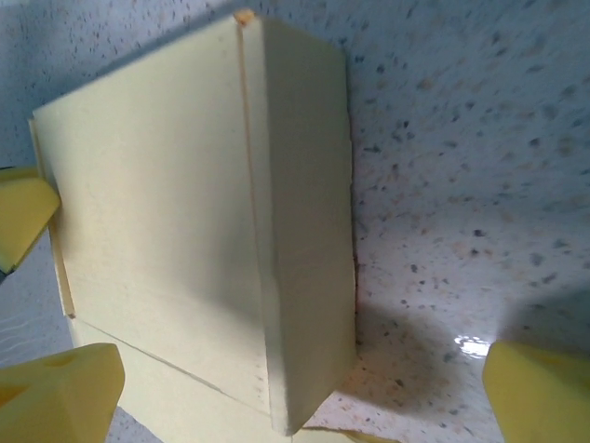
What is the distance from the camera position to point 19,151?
0.31 m

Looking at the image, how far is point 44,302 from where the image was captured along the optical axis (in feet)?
1.14

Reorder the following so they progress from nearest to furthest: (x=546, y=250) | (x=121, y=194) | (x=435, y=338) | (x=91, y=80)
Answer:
(x=546, y=250) → (x=435, y=338) → (x=121, y=194) → (x=91, y=80)

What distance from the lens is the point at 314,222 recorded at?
100 mm

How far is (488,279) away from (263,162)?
0.218 feet

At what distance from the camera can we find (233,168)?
0.09 metres

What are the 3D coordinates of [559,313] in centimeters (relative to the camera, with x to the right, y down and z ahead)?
(6.4, 2.2, 8.7)

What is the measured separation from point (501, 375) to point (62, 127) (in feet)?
0.58

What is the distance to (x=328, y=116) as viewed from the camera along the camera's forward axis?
10.2 centimetres

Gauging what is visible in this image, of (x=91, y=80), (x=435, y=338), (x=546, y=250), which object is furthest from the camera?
(x=91, y=80)

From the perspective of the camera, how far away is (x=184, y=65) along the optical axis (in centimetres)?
9.5

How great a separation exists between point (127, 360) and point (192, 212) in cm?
9.2

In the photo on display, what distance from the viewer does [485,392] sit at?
10.2 centimetres

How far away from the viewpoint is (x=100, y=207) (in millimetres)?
143

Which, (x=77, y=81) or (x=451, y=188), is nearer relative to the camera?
(x=451, y=188)

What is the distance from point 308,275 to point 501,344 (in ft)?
0.16

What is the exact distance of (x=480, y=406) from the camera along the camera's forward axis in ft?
0.34

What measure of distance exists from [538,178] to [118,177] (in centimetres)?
12.8

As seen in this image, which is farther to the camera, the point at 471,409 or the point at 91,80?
the point at 91,80

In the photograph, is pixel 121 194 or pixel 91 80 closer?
pixel 121 194

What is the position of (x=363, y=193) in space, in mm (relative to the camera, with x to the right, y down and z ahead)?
(21, -9, 115)

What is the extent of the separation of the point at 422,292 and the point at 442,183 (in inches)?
1.29

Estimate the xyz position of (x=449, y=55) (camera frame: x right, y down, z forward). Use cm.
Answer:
(3.9, -4.2, 9.2)
